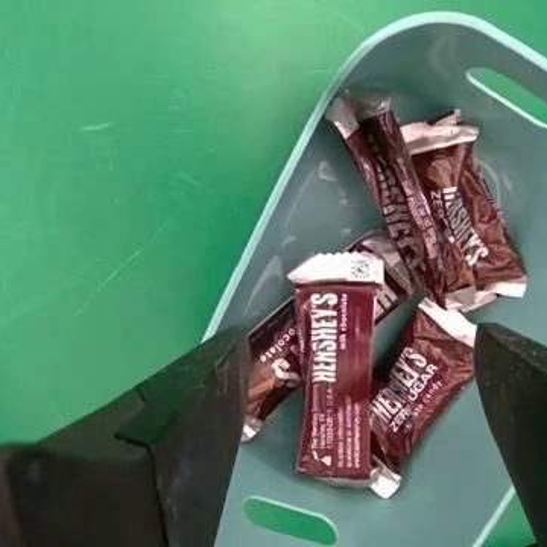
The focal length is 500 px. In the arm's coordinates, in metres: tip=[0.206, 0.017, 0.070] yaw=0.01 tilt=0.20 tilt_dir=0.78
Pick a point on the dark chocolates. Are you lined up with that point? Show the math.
Dark chocolates: pixel (338, 365)
Spot straight below the gripper: (322, 296)
Error right in the picture ≈ 0.005 m
Error up in the picture ≈ -0.022 m
Picture right, in the arm's axes = (cos(yaw), sin(yaw)) = (cos(0.01), sin(0.01)) = (1.000, 0.010)
Picture up, in the arm's axes = (-sin(yaw), cos(yaw)) = (-0.010, 1.000)
Move = error right * picture right + error up * picture up = 0.005 * (1.000, 0.010) + (-0.022) * (-0.010, 1.000) = (0.005, -0.022) m
Goal = tip + move = (0.206, 0.017) + (0.005, -0.022) = (0.211, -0.005) m
Length of the move = sqrt(0.005^2 + (-0.022)^2) = 0.023 m
Lined up (within 0.02 m)? 0.023 >= 0.02, so no
